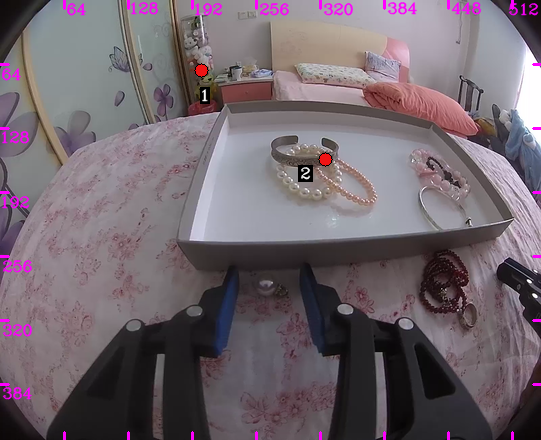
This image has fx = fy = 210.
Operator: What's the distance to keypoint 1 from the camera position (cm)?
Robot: About 145.2 cm.
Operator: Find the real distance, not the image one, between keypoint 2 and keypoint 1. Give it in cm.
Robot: About 194.9 cm.
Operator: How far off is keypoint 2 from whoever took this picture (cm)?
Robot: About 17.7 cm.
